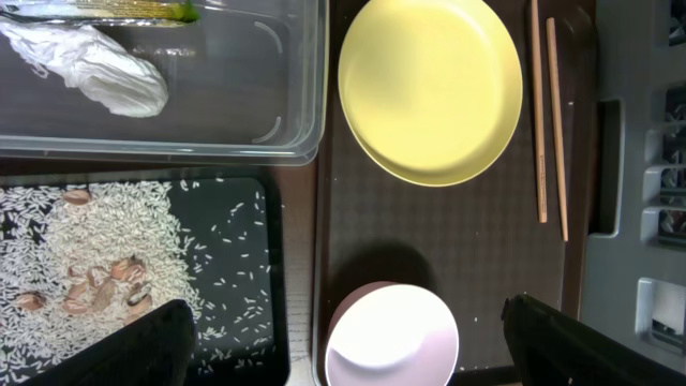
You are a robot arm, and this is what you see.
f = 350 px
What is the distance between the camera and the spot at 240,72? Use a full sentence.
The distance from the camera to the spot at 240,72 is 28.7 centimetres.
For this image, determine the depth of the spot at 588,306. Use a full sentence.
The spot at 588,306 appears at a camera distance of 39.0 centimetres.
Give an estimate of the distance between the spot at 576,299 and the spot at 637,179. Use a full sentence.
Measured in 3D, the distance from the spot at 576,299 to the spot at 637,179 is 14.6 centimetres.
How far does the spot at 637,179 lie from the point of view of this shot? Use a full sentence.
The distance from the camera to the spot at 637,179 is 34.7 centimetres.
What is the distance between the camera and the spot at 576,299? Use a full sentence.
From the lens, the spot at 576,299 is about 39.3 centimetres away.
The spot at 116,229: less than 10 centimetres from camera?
No.
